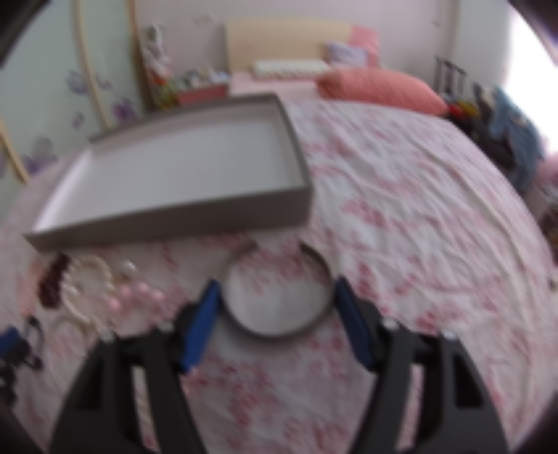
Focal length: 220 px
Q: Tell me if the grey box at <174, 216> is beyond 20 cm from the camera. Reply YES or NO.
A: NO.
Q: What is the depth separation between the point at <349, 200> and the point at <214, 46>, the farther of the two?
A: Approx. 124 cm.
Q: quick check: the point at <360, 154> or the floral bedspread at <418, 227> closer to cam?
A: The floral bedspread at <418, 227>.
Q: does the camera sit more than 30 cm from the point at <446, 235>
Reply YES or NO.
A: NO.
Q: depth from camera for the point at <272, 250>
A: Approx. 14 cm.
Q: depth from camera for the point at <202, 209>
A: Approx. 13 cm.
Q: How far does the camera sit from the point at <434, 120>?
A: Approx. 32 cm.
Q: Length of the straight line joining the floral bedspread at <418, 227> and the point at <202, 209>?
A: Approx. 16 cm.
